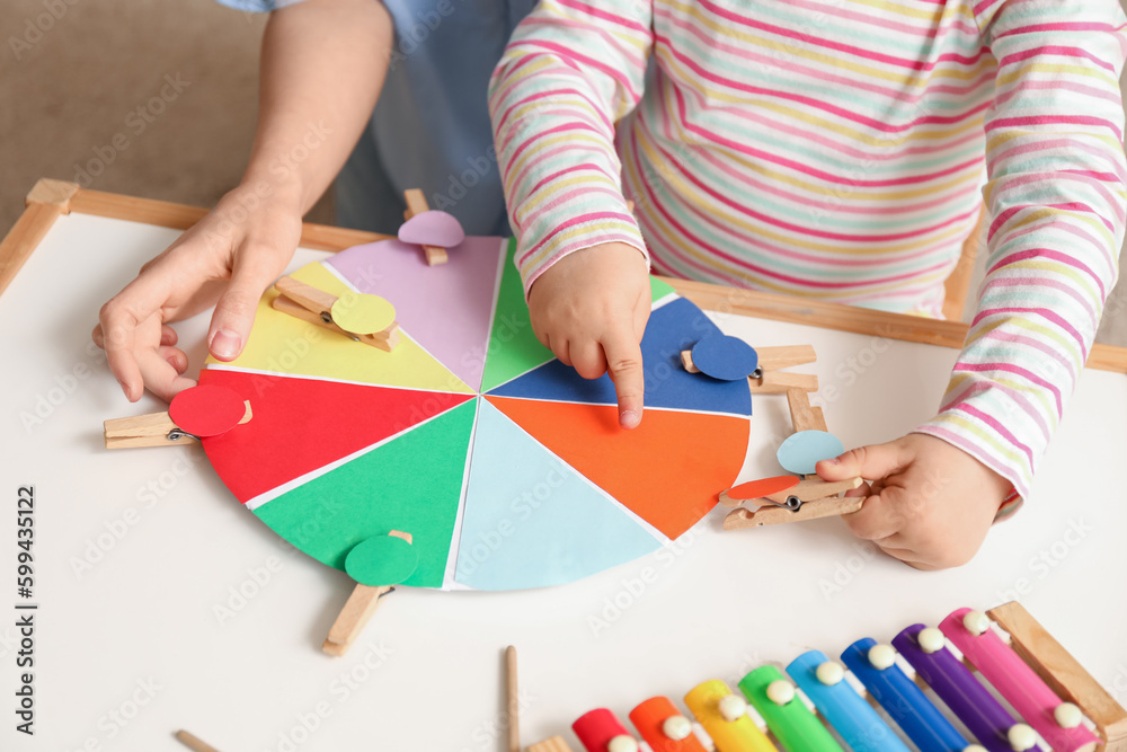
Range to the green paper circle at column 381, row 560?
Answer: 54.6 cm
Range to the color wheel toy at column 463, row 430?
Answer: 61.0 cm
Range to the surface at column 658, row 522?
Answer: 57.5 cm
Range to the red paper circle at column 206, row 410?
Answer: 59.8 cm
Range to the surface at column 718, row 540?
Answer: 58.8 cm
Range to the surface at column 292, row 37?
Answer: 79.8 cm
